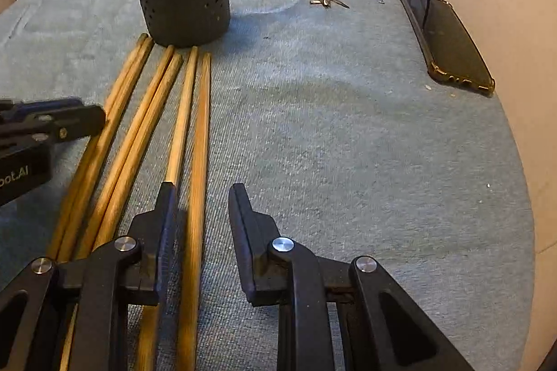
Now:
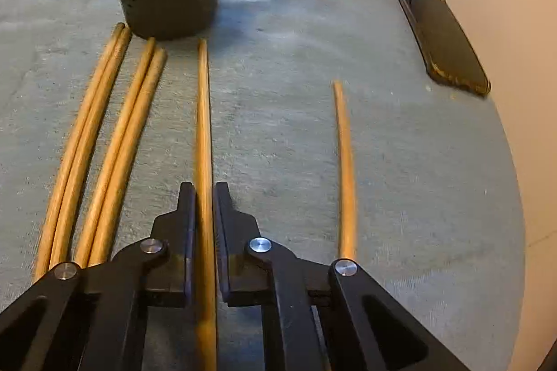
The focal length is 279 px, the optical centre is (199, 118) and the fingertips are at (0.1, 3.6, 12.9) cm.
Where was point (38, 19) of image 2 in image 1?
[68, 30]
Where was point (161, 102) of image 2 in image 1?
[175, 99]
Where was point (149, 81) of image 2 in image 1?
[166, 81]
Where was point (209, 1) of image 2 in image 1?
[222, 14]
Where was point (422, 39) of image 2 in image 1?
[425, 42]
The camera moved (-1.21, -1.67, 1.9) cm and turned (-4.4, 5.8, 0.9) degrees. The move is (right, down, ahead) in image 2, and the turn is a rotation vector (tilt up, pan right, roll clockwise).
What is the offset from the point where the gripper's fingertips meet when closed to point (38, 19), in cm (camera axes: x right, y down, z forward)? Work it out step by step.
In image 1: (68, 30)
Lens distortion: too large to triangulate
Depth by eye ~ 23.7 cm
Right of the camera ~ -16.5 cm
Down from the camera ~ -10.1 cm
Offset = (right, down, depth) - fingertips = (-16.5, -10.1, 23.7) - (0.1, 3.6, 12.9) = (-16.6, -13.7, 10.8) cm
Is that point where the fingertips would close? no
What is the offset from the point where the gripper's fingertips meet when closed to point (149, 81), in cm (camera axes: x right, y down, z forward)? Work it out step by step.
In image 1: (166, 81)
Lens distortion: small
Without the rotation = (166, 81) rotated by (4.4, -5.8, -0.9) degrees = (135, 59)
Shift in y = 59 - 81 = -22 px
Pixels from centre = 59 - 118 = -59 px
Depth = (focal length * move down - pixels from centre * move ahead) / shift = (279 * (-1.67) - (-59) * 1.9) / (-22) = (-465.93 - (-112.1)) / (-22) = -353.83 / (-22) = 16.1 cm
Right of the camera = (x - centre x) * depth / focal length = (149 - 199) * 16.1 / 279 = -2.9 cm
Down from the camera = (y - centre y) * depth / focal length = (81 - 118) * 16.1 / 279 = -2.1 cm
Offset = (right, down, depth) - fingertips = (-2.9, -2.1, 16.1) - (0.1, 3.6, 12.9) = (-3.0, -5.7, 3.2) cm
Is that point where the fingertips would close? no
